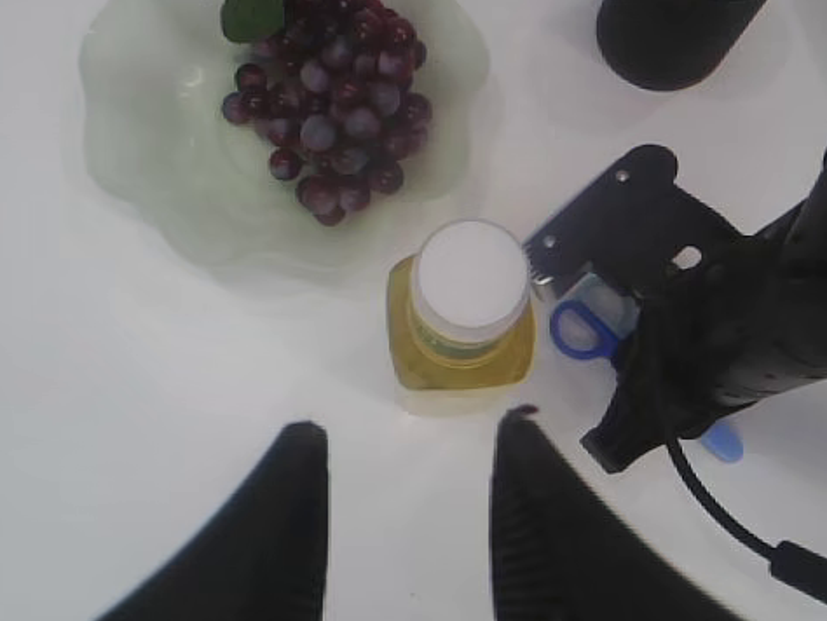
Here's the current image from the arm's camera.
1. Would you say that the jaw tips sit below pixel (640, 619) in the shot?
No.
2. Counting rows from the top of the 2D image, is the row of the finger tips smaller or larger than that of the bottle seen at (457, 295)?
Larger.
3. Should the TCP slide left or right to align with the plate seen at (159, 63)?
Left.
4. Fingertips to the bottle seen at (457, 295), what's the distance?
Around 16.1 cm.
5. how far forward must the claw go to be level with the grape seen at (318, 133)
Around 32.9 cm.
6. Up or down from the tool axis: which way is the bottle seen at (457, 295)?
Down.
